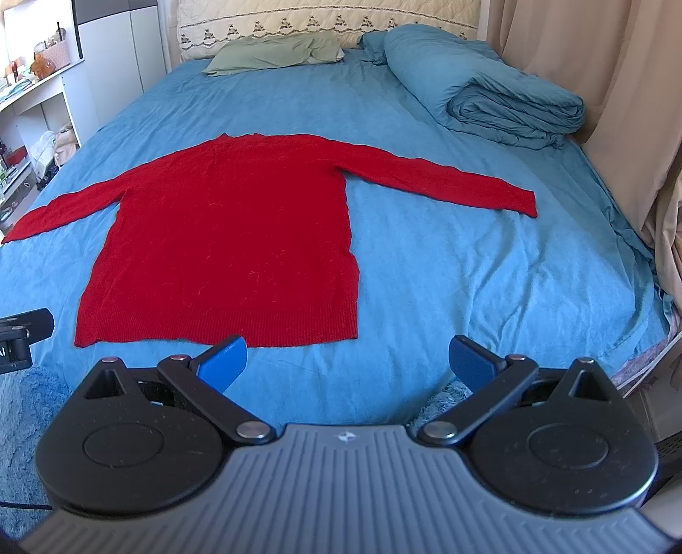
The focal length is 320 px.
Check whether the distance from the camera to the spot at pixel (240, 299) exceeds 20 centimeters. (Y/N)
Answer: Y
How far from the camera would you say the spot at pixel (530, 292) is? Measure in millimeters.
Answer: The distance between the lens and the spot at pixel (530, 292) is 433 millimeters.
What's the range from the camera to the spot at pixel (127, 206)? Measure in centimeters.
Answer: The distance between the lens and the spot at pixel (127, 206) is 53.2 centimeters.
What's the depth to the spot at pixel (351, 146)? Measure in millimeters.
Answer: The distance between the lens and the spot at pixel (351, 146) is 681 millimeters.
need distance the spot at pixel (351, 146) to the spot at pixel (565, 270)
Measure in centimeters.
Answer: A straight line from the spot at pixel (351, 146) to the spot at pixel (565, 270) would be 51.8 centimeters long.
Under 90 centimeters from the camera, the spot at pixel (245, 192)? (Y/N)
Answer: Y
